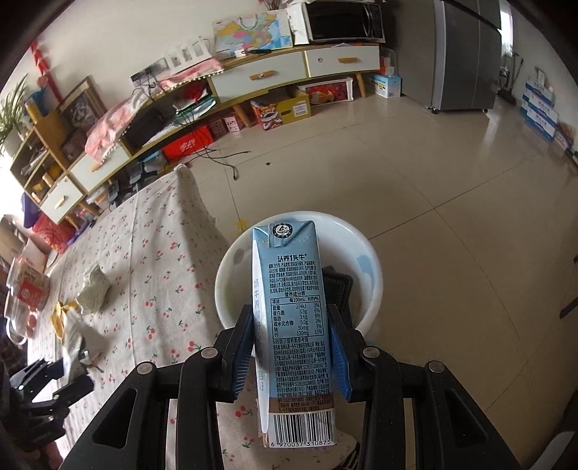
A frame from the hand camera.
Is the surface at (x=186, y=113) less than 1500 millimeters from the camera?
=> Yes
Depth of the milk carton at (x=294, y=318) from the viewer in mm? Reply in plain English.
=> Roughly 92 millimeters from the viewpoint.
how far away is the surface at (x=286, y=342) from the camera in this shot
(in mm) Reply in plain English.
=> Its depth is about 88 millimeters.
How far back from the lens is the surface at (x=317, y=123) in mm? Reply in plain English.
=> Approximately 978 millimeters.
